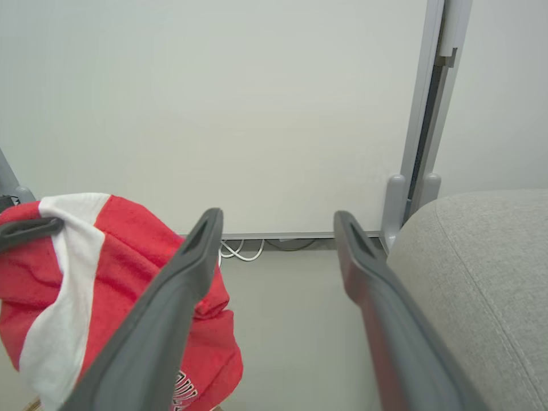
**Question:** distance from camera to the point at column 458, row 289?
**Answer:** 10.2 in

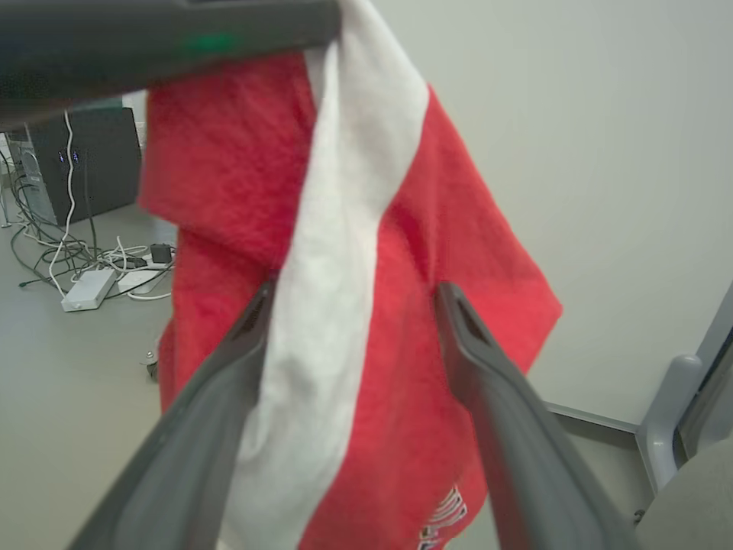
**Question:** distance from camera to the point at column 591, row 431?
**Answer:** 28.6 in

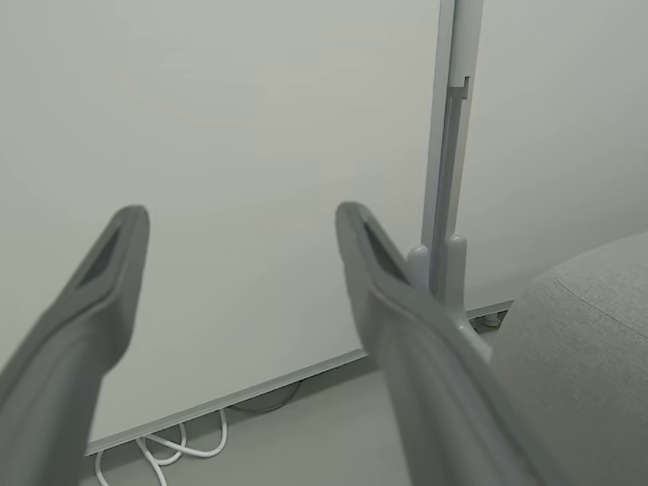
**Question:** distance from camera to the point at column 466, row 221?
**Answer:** 33.5 in

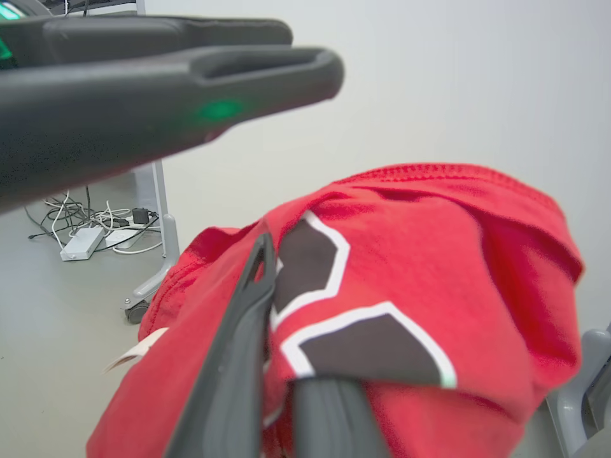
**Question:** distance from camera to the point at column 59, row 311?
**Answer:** 31.8 in

